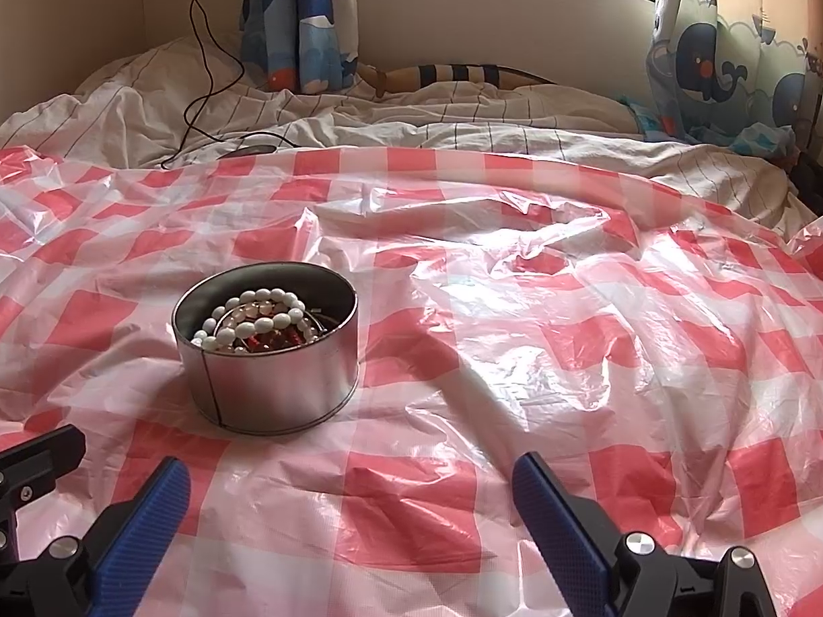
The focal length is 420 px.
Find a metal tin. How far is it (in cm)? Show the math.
Pixel: (280, 393)
Opposite edges: (179, 350), (357, 346)
Apparent size = sqrt((357 - 179)**2 + (350 - 346)**2) = 178 px
True size ~ 8.7 cm
Distance from the camera = focal length * true size / apparent size = 420 * 8.7 / 178 = 20.5 cm
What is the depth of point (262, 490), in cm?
16.4
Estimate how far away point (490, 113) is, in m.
0.649
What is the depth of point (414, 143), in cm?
59.1
